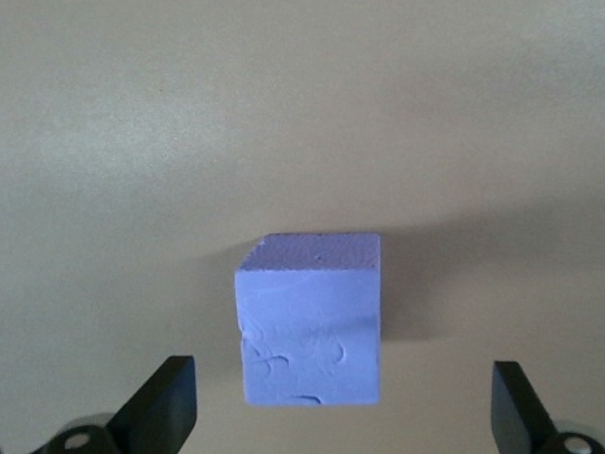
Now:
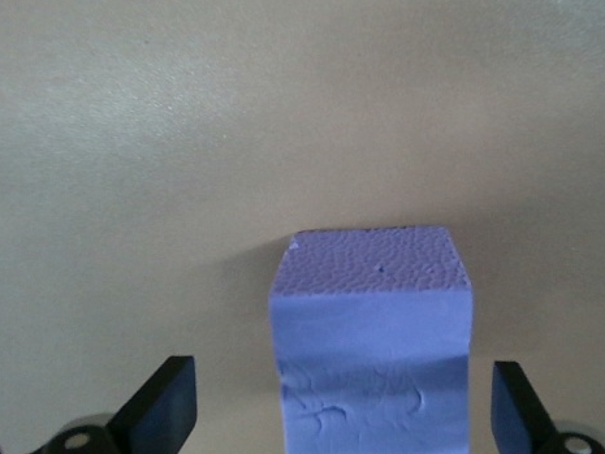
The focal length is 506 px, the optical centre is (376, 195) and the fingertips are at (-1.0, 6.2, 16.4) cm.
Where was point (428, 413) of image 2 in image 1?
[348, 363]
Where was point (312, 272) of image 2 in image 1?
[270, 258]
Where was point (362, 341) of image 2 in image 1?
[300, 307]
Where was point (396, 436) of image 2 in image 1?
[325, 380]
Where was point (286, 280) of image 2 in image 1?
[250, 262]
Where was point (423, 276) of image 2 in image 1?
[346, 262]
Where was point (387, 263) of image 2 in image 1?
[325, 254]
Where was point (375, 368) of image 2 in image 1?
[309, 327]
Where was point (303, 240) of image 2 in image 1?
[270, 239]
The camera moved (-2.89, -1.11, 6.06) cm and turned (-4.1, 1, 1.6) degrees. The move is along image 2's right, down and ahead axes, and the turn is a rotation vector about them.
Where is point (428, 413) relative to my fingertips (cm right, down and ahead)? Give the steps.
Same point in image 1: (348, 363)
Lens distortion: small
Without the rotation = (348, 363) rotated by (4.1, -1, -1.6) degrees = (344, 325)
Shift in y = 325 - 413 = -88 px
Pixels from centre = 325 - 195 = 130 px
Depth = (focal length * move down - pixels from centre * move ahead) / shift = (506 * (-1.11) - 130 * 6.06) / (-88) = (-561.66 - 787.8) / (-88) = -1349.46 / (-88) = 15.3 cm
Right of the camera = (x - centre x) * depth / focal length = (428 - 376) * 15.3 / 506 = 1.6 cm
Down from the camera = (y - centre y) * depth / focal length = (413 - 195) * 15.3 / 506 = 6.6 cm
Offset = (right, down, depth) - fingertips = (1.6, 6.6, 15.3) - (-1.0, 6.2, 16.4) = (2.6, 0.4, -1.1) cm
Is that point where the fingertips would close? maybe
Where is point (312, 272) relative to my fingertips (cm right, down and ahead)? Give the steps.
Same point in image 1: (270, 258)
Lens distortion: small
Without the rotation = (270, 258) rotated by (4.1, -1, -1.6) degrees = (263, 225)
Shift in x = 263 - 312 = -49 px
Pixels from centre = 263 - 376 = -113 px
Depth = (focal length * move right - pixels from centre * move ahead) / shift = (506 * (-2.89) - (-113) * 6.06) / (-49) = (-1462.34 - (-684.78)) / (-49) = -777.56 / (-49) = 15.9 cm
Right of the camera = (x - centre x) * depth / focal length = (312 - 376) * 15.9 / 506 = -2.0 cm
Down from the camera = (y - centre y) * depth / focal length = (272 - 195) * 15.9 / 506 = 2.4 cm
Offset = (right, down, depth) - fingertips = (-2.0, 2.4, 15.9) - (-1.0, 6.2, 16.4) = (-1.0, -3.8, -0.5) cm
Is that point where the fingertips would close? no
